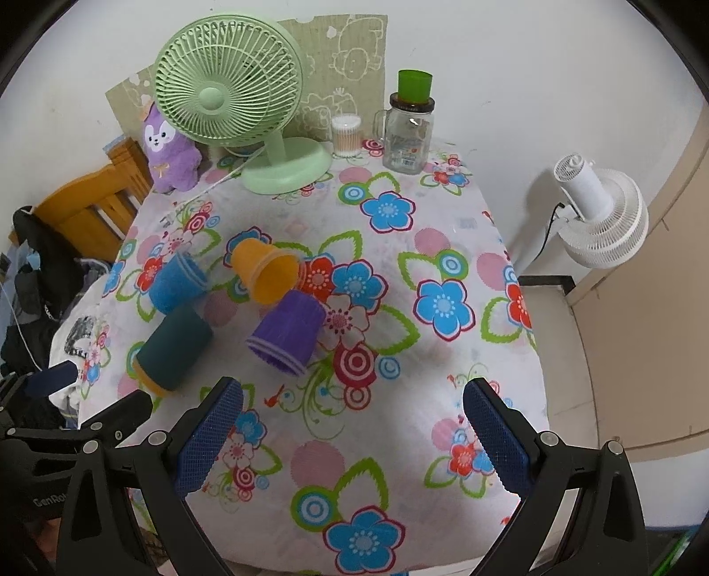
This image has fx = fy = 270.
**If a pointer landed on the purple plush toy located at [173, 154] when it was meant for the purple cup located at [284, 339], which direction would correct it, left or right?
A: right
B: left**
A

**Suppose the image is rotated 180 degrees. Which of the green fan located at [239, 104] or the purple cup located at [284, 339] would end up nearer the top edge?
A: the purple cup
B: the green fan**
A

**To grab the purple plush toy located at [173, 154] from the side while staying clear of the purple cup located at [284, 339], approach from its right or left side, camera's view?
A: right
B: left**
B

